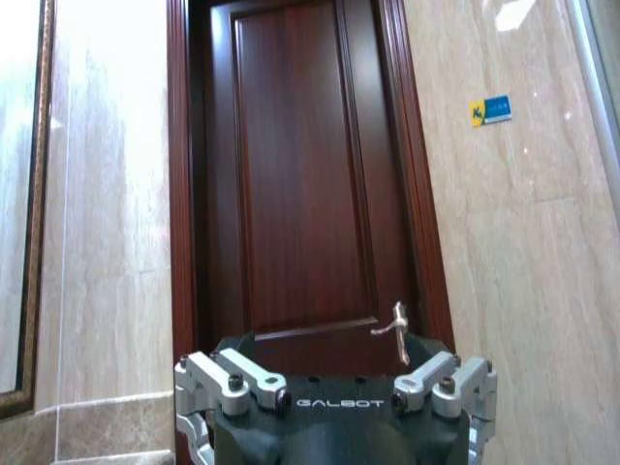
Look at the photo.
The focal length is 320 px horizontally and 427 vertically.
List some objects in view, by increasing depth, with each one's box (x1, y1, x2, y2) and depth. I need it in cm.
1. metal door handle: [371, 301, 410, 365], 100.0 cm
2. blue and yellow sign: [470, 95, 512, 127], 100.7 cm
3. dark brown wooden door: [193, 0, 418, 375], 110.4 cm
4. framed mirror: [0, 0, 54, 418], 120.0 cm

